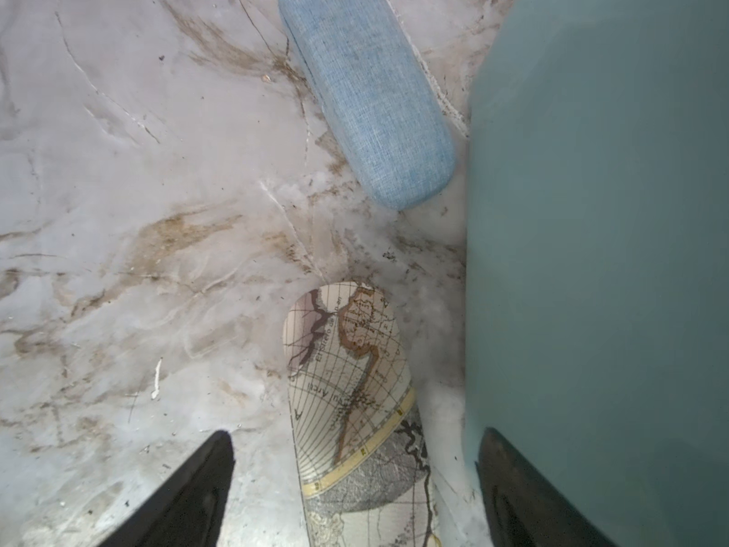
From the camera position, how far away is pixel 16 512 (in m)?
0.14

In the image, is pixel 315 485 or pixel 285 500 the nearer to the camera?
pixel 315 485

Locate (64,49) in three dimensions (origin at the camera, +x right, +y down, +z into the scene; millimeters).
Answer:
(-181, -126, 178)

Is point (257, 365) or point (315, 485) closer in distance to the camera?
point (315, 485)

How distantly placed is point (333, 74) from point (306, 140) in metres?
0.04

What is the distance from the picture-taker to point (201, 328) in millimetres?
167

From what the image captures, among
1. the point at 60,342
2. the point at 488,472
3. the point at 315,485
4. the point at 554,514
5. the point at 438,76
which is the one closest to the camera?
the point at 554,514

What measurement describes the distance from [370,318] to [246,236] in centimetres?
8.8

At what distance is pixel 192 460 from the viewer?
0.08m

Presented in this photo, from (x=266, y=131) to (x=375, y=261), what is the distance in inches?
4.07

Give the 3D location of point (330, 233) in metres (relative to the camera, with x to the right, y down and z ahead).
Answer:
(-0.021, -0.023, 0.188)

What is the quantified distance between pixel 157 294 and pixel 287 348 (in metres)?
0.08

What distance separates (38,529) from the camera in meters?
0.14

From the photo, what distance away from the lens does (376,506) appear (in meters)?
0.14

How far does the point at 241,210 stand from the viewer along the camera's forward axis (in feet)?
0.59

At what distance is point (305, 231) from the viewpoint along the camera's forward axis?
186mm

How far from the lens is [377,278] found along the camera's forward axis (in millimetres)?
189

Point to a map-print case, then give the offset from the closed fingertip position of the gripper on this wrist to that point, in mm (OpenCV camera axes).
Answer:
(352, 388), offset (-4, -1, 45)
